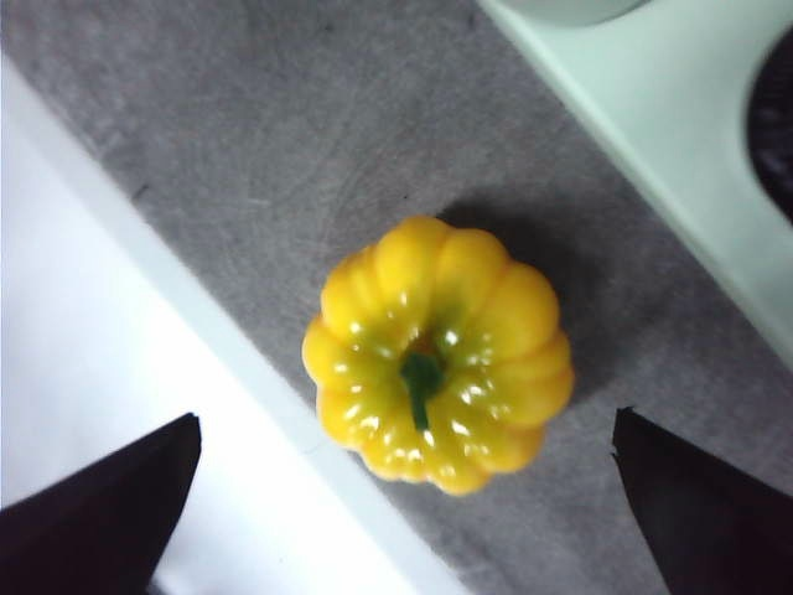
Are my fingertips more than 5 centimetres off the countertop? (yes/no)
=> Yes.
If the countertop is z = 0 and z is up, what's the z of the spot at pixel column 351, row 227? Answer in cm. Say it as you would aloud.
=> Zero centimetres.
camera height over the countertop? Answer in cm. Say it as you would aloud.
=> Twenty centimetres.
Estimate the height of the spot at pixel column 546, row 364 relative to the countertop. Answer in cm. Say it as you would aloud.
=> Five centimetres.
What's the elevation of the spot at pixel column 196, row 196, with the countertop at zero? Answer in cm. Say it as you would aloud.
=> Zero centimetres.
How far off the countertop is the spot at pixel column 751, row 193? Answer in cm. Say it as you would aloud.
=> Six centimetres.
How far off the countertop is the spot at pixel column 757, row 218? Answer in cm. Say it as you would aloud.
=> Six centimetres.
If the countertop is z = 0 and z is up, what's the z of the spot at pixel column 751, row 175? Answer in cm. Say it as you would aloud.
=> Six centimetres.
